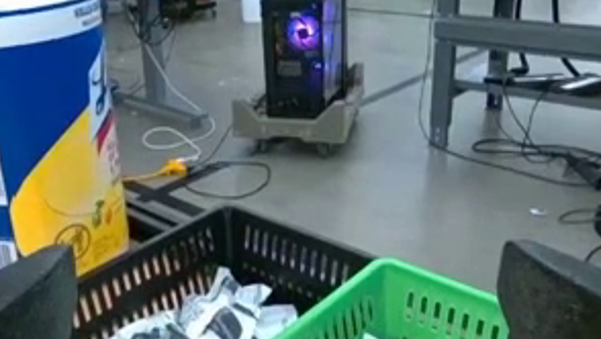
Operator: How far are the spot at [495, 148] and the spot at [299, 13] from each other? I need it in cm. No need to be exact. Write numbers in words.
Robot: One hundred centimetres
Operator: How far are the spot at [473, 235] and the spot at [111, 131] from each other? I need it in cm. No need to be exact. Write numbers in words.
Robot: One hundred eighty-six centimetres
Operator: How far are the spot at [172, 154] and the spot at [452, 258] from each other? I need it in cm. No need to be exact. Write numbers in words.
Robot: One hundred twenty-two centimetres
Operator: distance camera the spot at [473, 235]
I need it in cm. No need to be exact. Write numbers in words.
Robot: Two hundred thirteen centimetres
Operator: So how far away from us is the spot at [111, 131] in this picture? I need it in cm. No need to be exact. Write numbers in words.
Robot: Forty centimetres
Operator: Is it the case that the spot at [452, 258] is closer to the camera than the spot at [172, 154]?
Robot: Yes
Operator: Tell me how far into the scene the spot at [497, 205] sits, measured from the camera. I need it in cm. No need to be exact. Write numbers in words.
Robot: Two hundred thirty-four centimetres
